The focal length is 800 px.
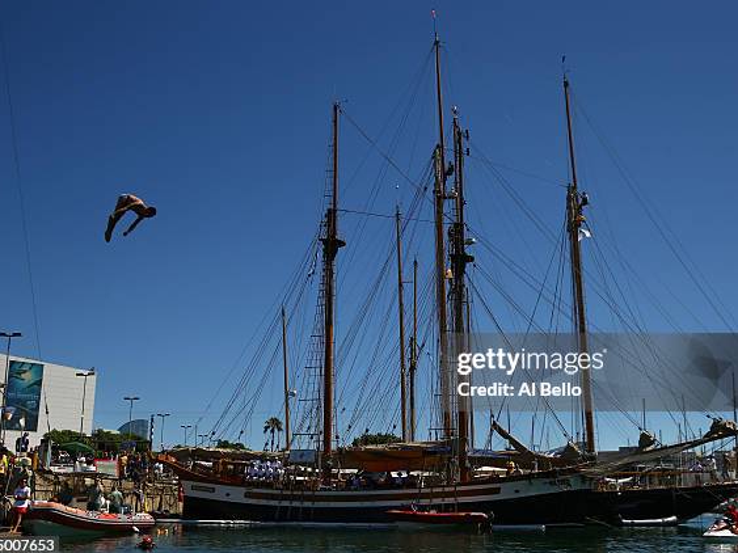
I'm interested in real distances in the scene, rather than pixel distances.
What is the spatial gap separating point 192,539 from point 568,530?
1975 centimetres

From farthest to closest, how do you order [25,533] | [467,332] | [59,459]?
[59,459] → [467,332] → [25,533]

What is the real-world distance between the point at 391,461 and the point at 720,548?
18.3 m

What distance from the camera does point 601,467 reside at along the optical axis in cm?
4283

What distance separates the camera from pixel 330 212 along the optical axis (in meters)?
55.4

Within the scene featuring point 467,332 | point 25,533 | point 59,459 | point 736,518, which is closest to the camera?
point 25,533

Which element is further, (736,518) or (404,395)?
(404,395)

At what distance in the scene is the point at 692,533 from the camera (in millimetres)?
43079

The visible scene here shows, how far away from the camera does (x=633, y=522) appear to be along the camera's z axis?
44.2m

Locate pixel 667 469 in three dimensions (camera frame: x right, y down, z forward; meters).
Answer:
(17.72, 11.46, 47.45)

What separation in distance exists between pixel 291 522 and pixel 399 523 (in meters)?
7.58

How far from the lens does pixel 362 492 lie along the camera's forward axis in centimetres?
4550

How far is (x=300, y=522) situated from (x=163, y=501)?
51.6ft

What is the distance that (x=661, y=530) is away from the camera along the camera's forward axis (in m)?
44.4

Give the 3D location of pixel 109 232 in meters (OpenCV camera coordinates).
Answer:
(-6.96, -1.18, 21.47)

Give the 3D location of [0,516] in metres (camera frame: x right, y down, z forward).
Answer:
(-16.06, 10.49, 34.92)

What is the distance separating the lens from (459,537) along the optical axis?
38653 mm

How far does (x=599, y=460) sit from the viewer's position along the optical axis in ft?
145

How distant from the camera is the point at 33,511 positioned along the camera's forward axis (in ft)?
118

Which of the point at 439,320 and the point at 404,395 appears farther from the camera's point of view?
the point at 404,395

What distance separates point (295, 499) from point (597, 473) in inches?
680

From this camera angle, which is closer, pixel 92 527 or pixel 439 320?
pixel 92 527

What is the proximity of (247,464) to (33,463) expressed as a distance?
12.5 meters
